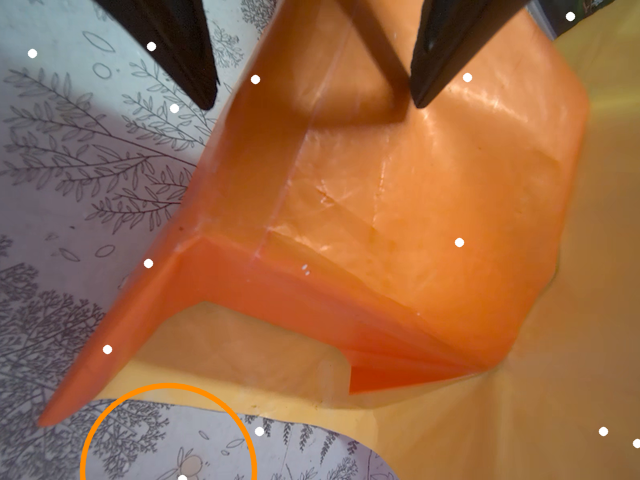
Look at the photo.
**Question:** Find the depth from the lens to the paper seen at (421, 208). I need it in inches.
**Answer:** 3.7 inches

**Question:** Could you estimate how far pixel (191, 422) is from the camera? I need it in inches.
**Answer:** 5.2 inches

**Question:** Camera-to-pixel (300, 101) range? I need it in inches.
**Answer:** 3.1 inches

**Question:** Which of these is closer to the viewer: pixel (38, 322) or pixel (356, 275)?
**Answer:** pixel (356, 275)

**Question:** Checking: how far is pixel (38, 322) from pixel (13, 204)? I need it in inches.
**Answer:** 1.8 inches

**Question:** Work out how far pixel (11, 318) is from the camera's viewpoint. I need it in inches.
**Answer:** 4.0 inches

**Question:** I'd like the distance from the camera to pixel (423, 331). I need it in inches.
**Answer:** 3.6 inches

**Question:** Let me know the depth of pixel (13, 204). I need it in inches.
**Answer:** 4.0 inches

